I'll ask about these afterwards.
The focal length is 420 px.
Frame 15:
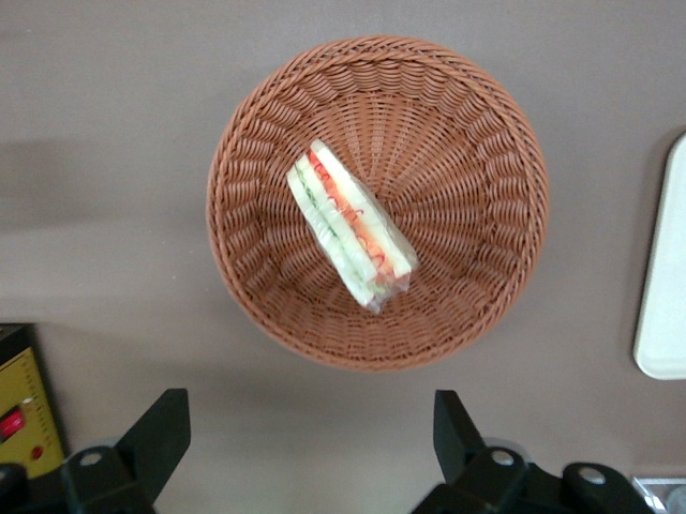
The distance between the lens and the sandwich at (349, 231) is 31.5 centimeters.
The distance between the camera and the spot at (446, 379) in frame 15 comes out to 46.8 centimeters.
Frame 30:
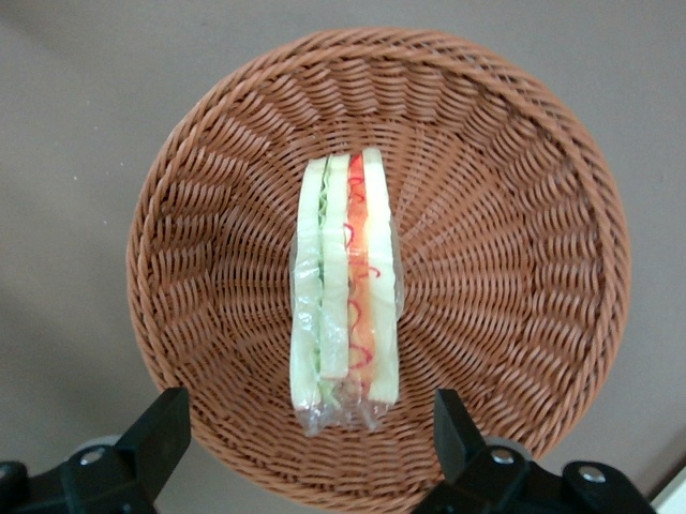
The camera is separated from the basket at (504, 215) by 27.1 centimeters.
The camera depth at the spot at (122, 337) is 31.4 centimeters.
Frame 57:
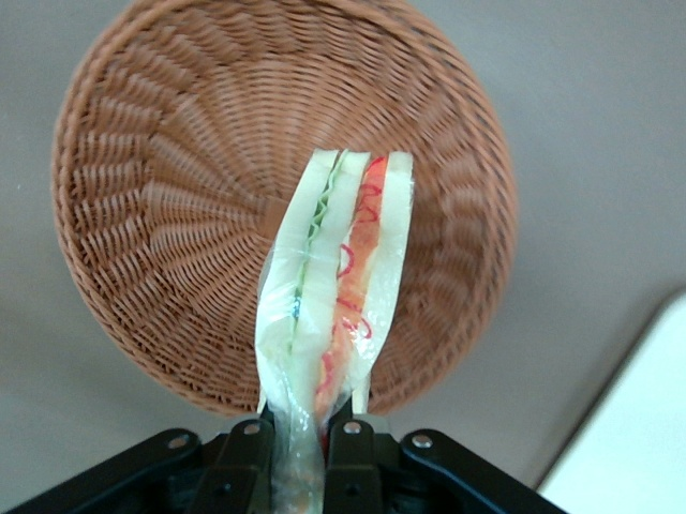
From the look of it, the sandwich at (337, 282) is 15.6 centimeters from the camera.
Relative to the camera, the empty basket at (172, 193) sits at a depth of 30.0 centimeters.
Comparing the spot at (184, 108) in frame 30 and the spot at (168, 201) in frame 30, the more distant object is the spot at (184, 108) in frame 30.
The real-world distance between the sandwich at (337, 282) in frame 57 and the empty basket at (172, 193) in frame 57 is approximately 19.7 centimeters.
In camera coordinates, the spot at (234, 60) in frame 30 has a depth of 27.5 centimeters.
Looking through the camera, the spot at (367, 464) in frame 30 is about 28.5 centimeters away.
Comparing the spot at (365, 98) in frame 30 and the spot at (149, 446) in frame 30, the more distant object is the spot at (365, 98) in frame 30.
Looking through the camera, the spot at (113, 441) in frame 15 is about 51.2 centimeters away.
